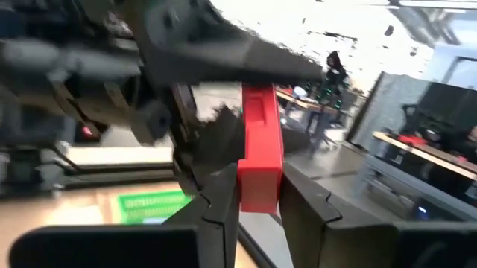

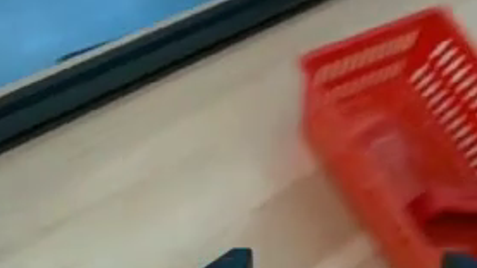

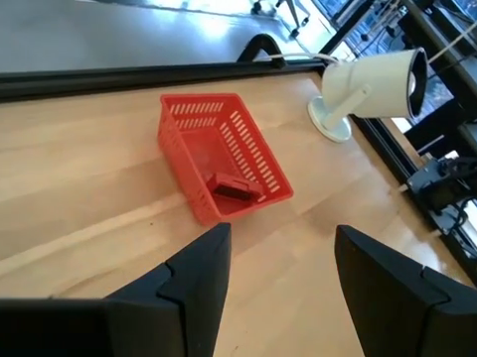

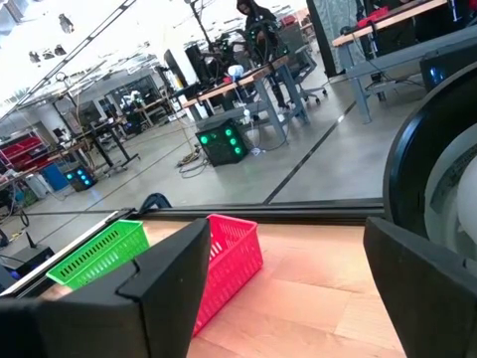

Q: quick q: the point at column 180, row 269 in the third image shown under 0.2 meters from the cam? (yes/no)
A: yes
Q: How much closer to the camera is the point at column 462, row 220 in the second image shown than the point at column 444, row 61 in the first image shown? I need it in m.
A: 3.61
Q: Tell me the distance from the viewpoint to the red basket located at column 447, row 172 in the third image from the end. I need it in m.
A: 0.35
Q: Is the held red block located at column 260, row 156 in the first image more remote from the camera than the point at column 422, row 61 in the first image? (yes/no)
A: no
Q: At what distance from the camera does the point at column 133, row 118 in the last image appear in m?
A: 5.55
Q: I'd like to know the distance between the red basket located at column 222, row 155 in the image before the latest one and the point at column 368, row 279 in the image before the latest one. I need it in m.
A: 0.35
